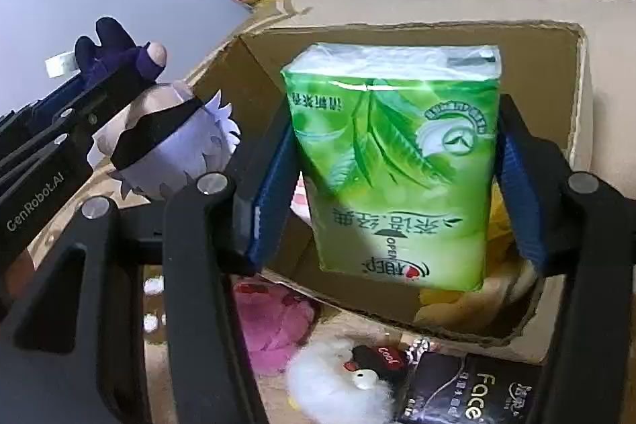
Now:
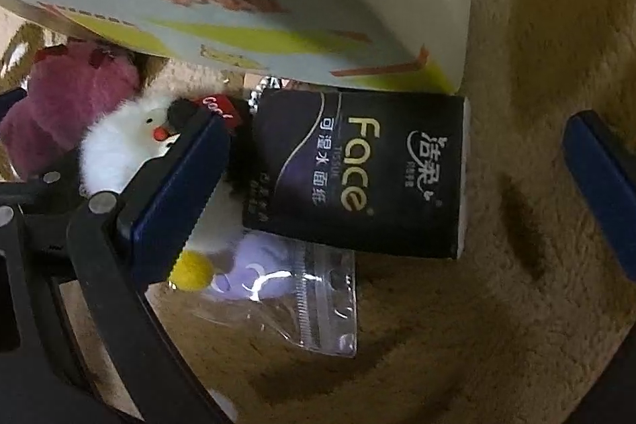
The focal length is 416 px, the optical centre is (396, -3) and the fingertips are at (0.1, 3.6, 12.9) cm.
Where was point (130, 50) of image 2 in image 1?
[312, 299]
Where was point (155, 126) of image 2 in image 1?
[345, 360]
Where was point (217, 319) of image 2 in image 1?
out of view
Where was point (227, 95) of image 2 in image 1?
[391, 346]
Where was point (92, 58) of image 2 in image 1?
[285, 299]
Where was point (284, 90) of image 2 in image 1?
[438, 353]
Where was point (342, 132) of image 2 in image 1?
[472, 381]
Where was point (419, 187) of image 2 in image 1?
[512, 409]
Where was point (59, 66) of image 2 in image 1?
[261, 301]
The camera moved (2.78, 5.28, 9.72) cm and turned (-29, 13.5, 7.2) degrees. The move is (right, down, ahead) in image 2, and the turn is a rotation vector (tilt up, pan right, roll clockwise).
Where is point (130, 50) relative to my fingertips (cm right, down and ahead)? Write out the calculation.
Match in image 1: (312, 299)
Lens distortion: too large to triangulate
Depth by eye ~ 16.1 cm
Right of the camera ~ -12.2 cm
Down from the camera ~ 2.5 cm
Offset = (right, down, depth) - fingertips = (-12.2, 2.5, 16.1) - (0.1, 3.6, 12.9) = (-12.3, -1.1, 3.2) cm
Would closing now pinch that exact spot? no
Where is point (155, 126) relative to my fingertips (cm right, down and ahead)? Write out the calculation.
Match in image 1: (345, 360)
Lens distortion: too large to triangulate
Depth by eye ~ 11.5 cm
Right of the camera ~ -7.9 cm
Down from the camera ~ 4.3 cm
Offset = (right, down, depth) - fingertips = (-7.9, 4.3, 11.5) - (0.1, 3.6, 12.9) = (-8.0, 0.7, -1.4) cm
Would closing now pinch that exact spot? no
